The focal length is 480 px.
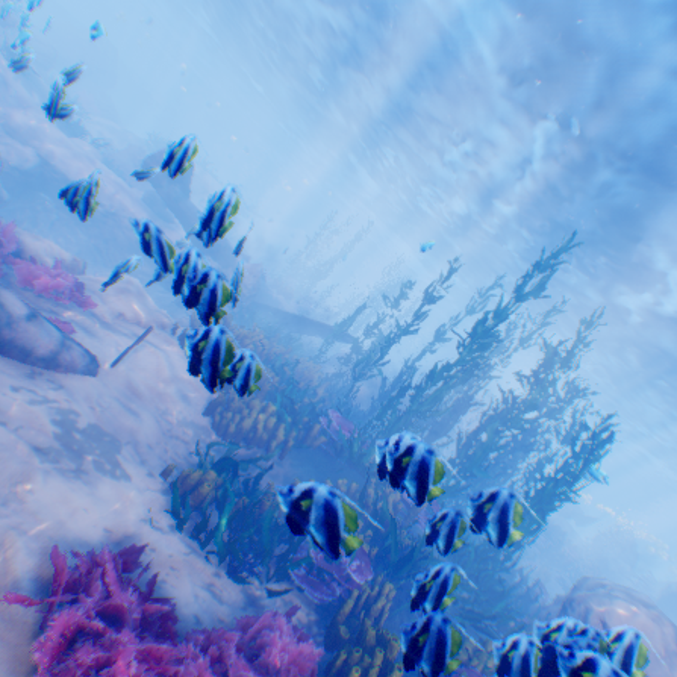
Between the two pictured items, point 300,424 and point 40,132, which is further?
point 40,132

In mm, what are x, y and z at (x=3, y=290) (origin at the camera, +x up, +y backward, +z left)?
(704, -7424, 4712)

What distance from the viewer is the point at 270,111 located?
5323cm

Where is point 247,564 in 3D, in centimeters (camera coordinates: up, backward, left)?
(-308, -685, 120)

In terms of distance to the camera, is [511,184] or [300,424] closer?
[300,424]

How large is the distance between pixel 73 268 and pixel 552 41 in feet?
44.6

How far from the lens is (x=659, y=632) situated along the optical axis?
30.3ft

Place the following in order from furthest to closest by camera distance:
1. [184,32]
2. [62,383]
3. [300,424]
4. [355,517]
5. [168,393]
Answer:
[184,32]
[300,424]
[168,393]
[355,517]
[62,383]

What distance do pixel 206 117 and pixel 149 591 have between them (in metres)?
63.9

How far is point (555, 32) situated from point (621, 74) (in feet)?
7.03

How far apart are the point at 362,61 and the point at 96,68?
26643mm

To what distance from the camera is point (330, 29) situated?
922 inches

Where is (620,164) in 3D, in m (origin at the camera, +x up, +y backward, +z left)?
(5.54, -14.44, -8.97)

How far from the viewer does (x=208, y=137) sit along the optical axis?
6054 centimetres

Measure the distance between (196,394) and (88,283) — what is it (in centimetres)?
347

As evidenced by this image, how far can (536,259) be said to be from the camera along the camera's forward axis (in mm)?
26934

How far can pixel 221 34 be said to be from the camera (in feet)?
136

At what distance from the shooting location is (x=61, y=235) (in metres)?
20.2

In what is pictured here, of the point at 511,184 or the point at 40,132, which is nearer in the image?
the point at 40,132

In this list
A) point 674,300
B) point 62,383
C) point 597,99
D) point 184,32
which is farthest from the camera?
point 184,32

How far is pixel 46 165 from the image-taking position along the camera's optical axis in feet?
62.3

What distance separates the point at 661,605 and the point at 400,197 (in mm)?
32388

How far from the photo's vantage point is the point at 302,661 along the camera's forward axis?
18.7ft
